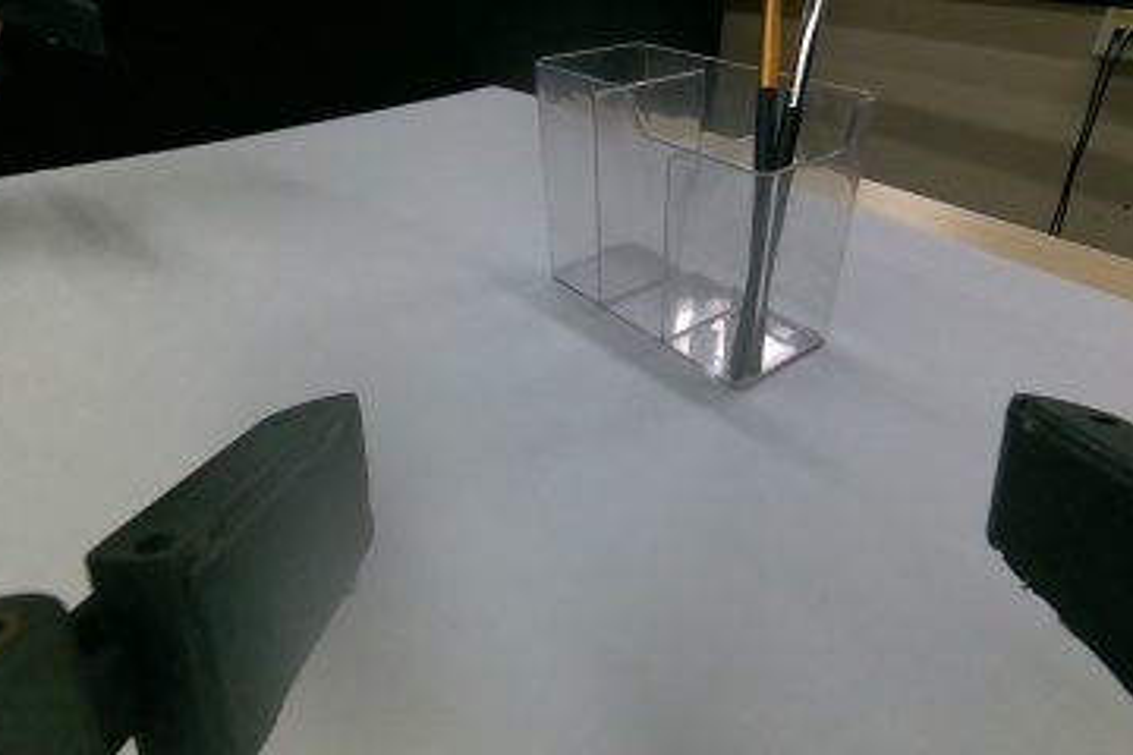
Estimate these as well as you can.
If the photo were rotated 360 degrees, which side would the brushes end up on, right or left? right
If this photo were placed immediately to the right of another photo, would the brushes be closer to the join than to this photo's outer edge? no
